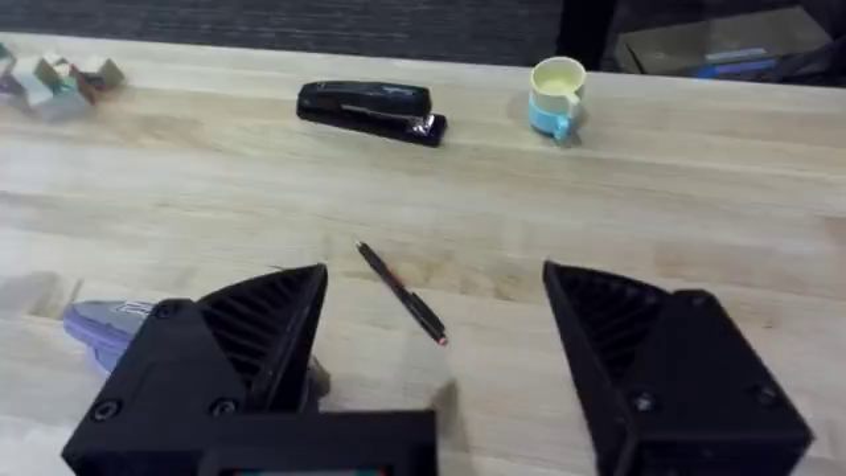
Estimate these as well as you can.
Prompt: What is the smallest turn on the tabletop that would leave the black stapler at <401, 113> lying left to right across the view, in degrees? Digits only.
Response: 17

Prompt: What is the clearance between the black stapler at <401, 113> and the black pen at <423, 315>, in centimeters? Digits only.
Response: 14

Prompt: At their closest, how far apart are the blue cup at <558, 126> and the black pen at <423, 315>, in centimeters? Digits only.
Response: 23

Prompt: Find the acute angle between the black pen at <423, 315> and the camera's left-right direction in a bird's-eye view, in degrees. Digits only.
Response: 48

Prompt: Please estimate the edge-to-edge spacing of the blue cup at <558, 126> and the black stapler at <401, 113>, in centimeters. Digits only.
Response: 9

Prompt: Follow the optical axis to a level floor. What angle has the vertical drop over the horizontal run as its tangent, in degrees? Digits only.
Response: 61

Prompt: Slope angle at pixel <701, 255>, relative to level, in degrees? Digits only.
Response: 0

